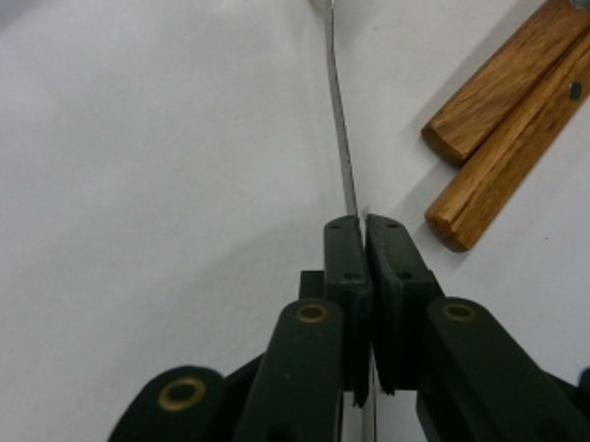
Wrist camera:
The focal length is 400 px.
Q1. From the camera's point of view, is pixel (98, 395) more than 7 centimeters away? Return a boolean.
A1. true

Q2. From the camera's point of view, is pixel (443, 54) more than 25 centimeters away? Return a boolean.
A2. false

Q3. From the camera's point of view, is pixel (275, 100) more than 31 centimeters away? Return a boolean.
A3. false

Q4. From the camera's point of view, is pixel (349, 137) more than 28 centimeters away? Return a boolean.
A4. false

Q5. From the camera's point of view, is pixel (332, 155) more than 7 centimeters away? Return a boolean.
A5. true

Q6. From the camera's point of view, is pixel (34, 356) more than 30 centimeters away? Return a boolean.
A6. false

